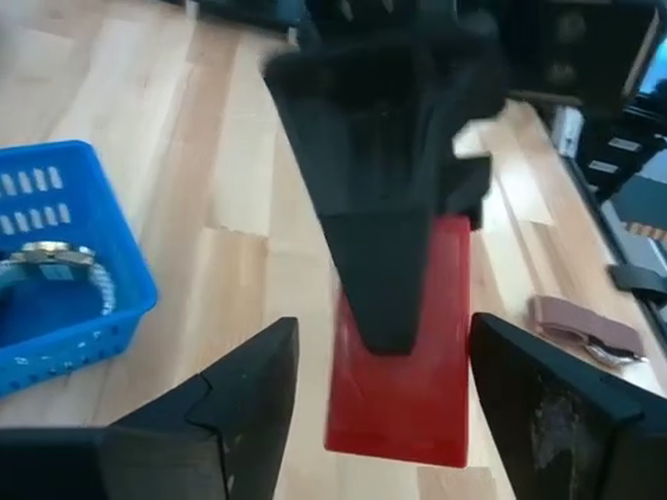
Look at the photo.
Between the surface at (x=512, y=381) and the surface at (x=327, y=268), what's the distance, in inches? 9.1
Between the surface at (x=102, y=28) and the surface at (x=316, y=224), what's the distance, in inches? 10.9
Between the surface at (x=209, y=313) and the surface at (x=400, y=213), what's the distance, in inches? 7.3
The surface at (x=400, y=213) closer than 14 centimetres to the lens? yep
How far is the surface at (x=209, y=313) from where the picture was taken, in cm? 26.5
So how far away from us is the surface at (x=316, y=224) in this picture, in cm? 33.2
